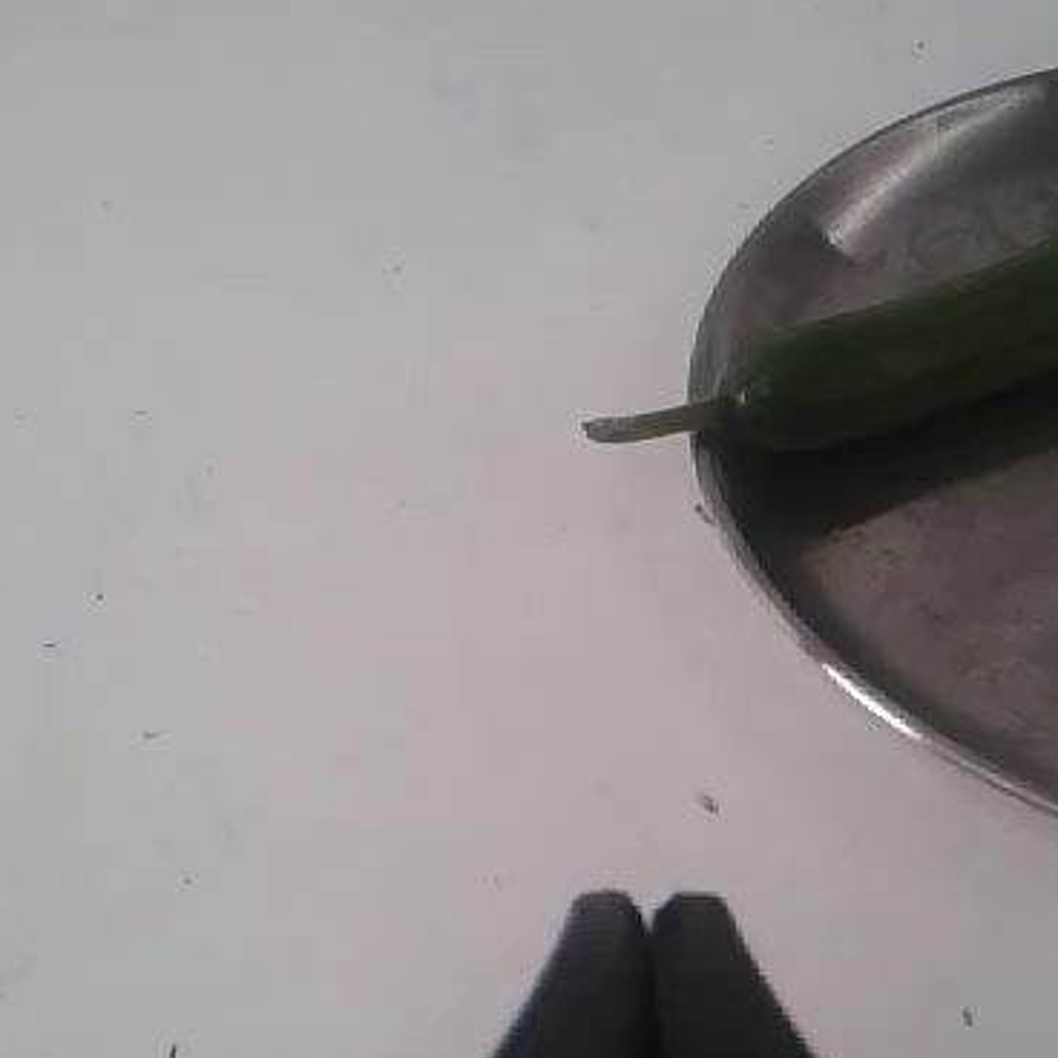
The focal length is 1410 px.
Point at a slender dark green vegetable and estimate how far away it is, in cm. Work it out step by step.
Position in the image: (855, 375)
Edge pixels: (901, 299), (941, 410)
Span in the image = sqrt((941 - 901)^2 + (410 - 299)^2) = 118 px
Physical span: about 2.4 cm
Distance from the camera = focal length * physical span / span in the image = 1410 * 2.4 / 118 = 28.7 cm
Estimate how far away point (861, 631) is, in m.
0.270
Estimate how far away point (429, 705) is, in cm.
26.9
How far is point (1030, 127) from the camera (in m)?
0.355
